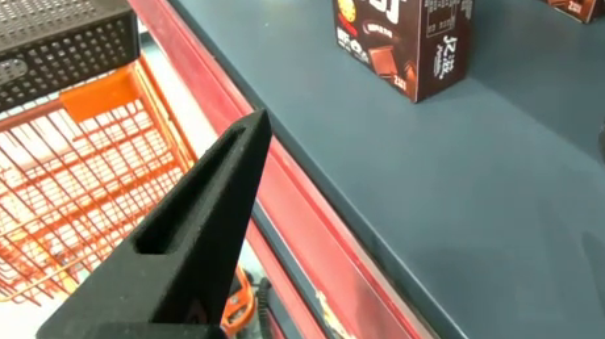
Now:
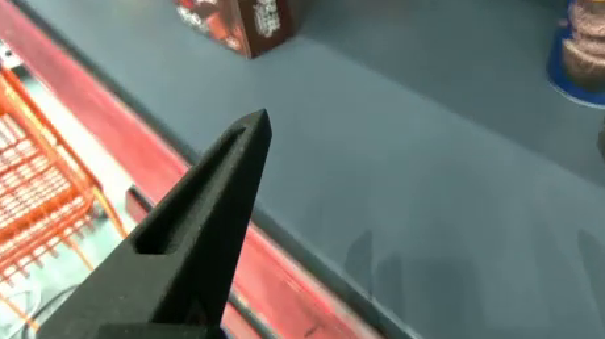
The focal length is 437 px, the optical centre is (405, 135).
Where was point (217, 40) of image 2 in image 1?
[378, 73]
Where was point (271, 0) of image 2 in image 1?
[454, 39]
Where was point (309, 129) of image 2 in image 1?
[496, 212]
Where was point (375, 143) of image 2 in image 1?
[582, 248]
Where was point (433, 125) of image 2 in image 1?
out of view
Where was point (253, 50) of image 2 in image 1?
[420, 93]
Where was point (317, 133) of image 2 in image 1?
[507, 219]
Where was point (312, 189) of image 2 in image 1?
[510, 305]
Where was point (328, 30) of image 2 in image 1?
[502, 75]
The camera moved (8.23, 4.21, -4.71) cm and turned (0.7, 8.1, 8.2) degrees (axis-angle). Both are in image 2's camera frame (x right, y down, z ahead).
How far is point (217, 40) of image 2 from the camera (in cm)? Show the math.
In image 1: (378, 73)
Lens distortion: small
With the camera's turn undone = (378, 73) rotated by (-0.7, -8.1, -8.2) degrees = (307, 86)
Disparity in x = 307 - 217 = 90 px
Pixels from centre = 307 - 405 = -98 px
Depth = (focal length × move right - pixels from centre × move ahead) / disparity = (437 × 8.23 - (-98) × (-4.71)) / 90 = (3596.51 - 461.58) / 90 = 3134.93 / 90 = 34.8 cm
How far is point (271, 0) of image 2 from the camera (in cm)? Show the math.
In image 1: (454, 39)
Lens distortion: small
With the camera's turn undone = (454, 39) rotated by (-0.7, -8.1, -8.2) degrees = (378, 43)
Disparity in x = 378 - 271 = 107 px
Pixels from centre = 378 - 405 = -27 px
Depth = (focal length × move right - pixels from centre × move ahead) / disparity = (437 × 8.23 - (-27) × (-4.71)) / 107 = (3596.51 - 127.17) / 107 = 3469.34 / 107 = 32.4 cm
